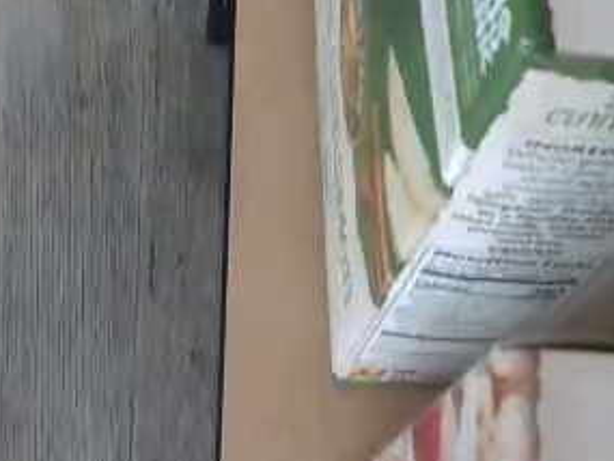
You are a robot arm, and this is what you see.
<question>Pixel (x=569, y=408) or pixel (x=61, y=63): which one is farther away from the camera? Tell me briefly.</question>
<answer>It's pixel (x=61, y=63).</answer>
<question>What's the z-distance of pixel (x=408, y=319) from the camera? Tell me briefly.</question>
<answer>I'd estimate 28.8 cm.</answer>
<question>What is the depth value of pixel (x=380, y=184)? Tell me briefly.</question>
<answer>The depth is 26.5 cm.</answer>
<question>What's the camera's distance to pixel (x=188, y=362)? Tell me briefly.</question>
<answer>About 43.5 cm.</answer>
